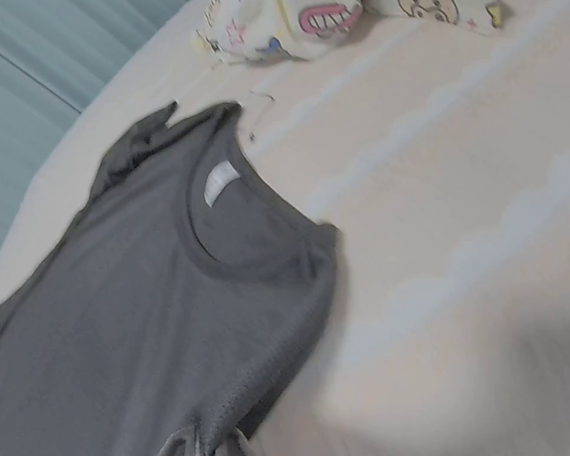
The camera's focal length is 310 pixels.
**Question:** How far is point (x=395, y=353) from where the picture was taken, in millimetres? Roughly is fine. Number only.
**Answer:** 106

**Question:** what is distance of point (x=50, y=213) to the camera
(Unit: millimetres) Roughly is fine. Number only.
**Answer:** 501

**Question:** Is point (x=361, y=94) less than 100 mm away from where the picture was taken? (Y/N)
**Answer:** N.

